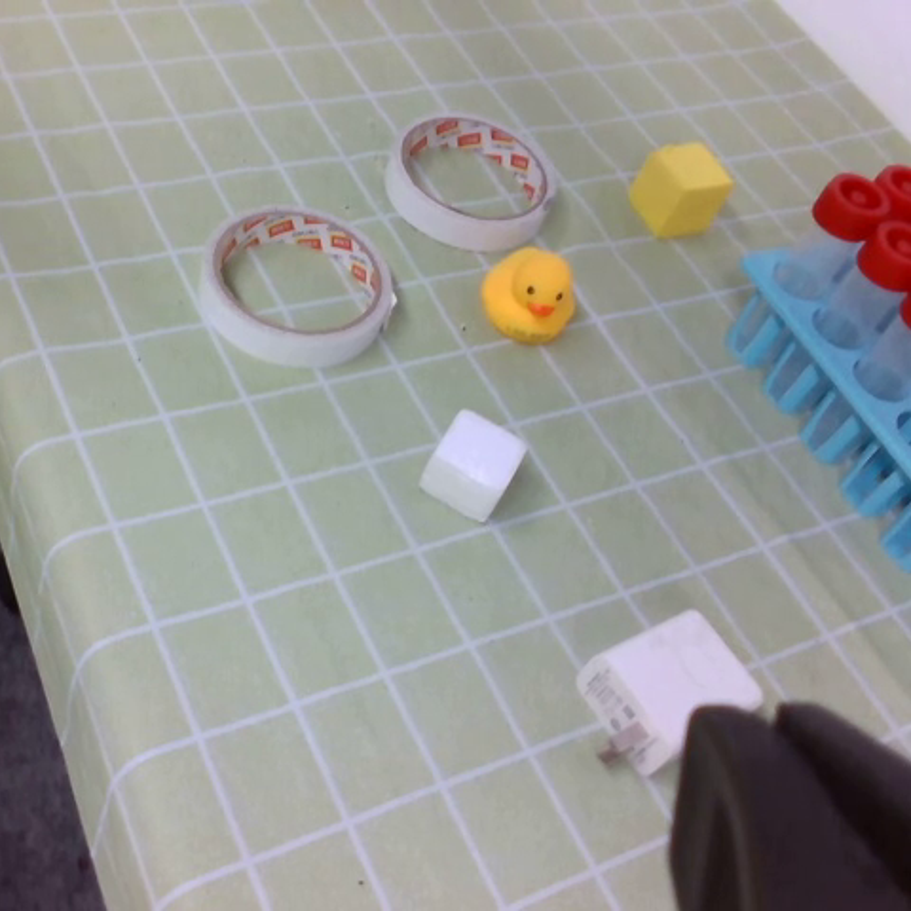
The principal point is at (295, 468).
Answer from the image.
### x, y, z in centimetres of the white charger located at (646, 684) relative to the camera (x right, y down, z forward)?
(13.7, 8.5, 45.1)

